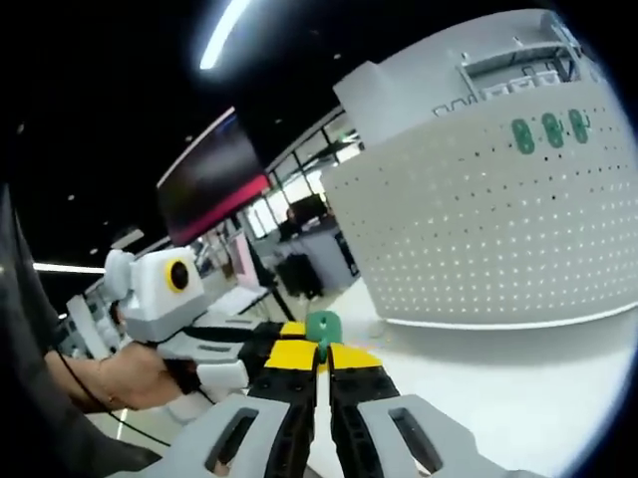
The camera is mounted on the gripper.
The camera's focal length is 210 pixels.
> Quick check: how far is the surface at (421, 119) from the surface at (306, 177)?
117.6 inches.
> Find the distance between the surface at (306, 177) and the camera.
181.0 inches.
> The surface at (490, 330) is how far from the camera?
11.0 inches.
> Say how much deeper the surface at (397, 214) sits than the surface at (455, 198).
3.2 inches.
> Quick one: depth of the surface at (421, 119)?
81.4 inches.
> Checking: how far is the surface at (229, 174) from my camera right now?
25.4 inches.
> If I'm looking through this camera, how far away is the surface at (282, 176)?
196.6 inches.
